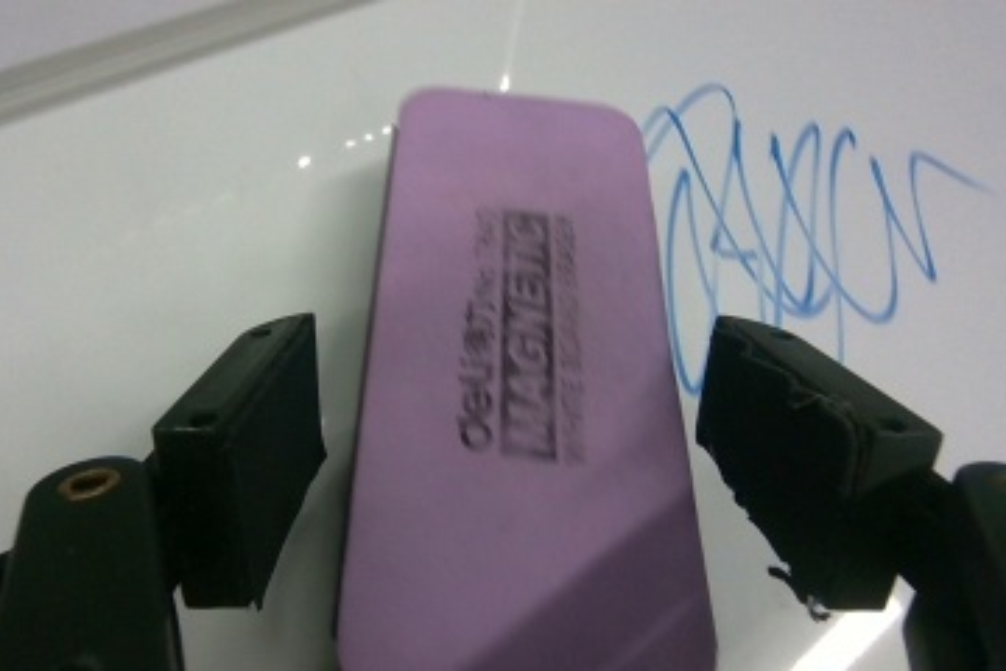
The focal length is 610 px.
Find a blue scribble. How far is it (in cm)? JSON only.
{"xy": [761, 230], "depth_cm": 15.4}
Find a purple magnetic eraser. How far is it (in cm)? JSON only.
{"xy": [523, 552], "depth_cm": 8.6}
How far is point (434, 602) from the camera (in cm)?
8.2
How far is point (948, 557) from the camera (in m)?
0.06
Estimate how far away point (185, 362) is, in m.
0.12
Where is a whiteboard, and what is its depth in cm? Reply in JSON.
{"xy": [149, 216], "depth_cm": 13.9}
